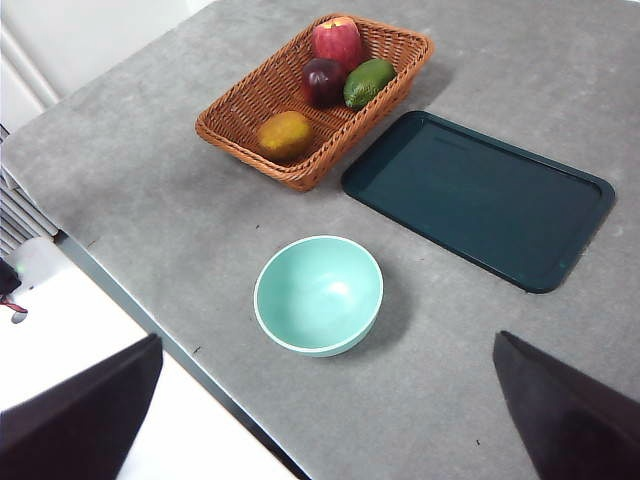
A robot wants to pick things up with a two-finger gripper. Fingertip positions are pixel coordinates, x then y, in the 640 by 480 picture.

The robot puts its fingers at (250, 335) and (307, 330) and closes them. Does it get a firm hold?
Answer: No

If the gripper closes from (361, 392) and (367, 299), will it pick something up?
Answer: No

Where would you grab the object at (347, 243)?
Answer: [[254, 332], [314, 308]]

